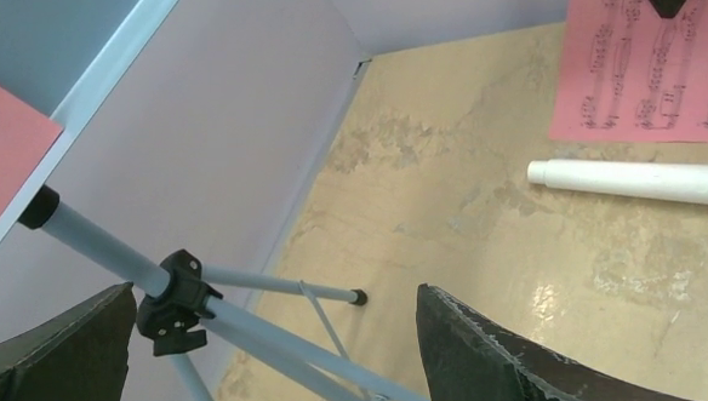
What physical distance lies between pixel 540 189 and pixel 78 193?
1.693 ft

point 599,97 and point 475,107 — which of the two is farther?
point 475,107

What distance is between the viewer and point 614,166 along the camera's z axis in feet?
1.75

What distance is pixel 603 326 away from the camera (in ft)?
1.59

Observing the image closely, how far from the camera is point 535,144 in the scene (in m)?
0.64

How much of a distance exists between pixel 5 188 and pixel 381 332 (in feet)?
1.49

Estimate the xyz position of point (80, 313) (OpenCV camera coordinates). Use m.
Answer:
(-0.061, 0.025, 0.110)

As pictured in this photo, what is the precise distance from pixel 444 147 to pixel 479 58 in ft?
0.53

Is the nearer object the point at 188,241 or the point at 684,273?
the point at 684,273

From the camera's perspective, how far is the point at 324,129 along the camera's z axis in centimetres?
86.0

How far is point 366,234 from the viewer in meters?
0.69

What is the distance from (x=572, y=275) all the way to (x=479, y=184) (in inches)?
6.41

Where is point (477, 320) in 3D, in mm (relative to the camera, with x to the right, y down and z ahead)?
(26, 26, 113)

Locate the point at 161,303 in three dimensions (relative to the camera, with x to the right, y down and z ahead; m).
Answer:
(-0.121, 0.064, 0.314)

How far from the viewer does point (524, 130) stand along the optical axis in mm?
656

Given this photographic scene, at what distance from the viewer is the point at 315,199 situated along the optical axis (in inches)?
30.63

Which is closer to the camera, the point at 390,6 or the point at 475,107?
the point at 475,107

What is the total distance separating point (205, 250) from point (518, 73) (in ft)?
1.58

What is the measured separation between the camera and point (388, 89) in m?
0.84

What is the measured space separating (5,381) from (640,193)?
54.8 cm

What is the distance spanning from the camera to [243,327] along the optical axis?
33.5 centimetres

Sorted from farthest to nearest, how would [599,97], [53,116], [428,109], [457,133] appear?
1. [428,109]
2. [457,133]
3. [599,97]
4. [53,116]

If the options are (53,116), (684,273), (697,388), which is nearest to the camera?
(53,116)
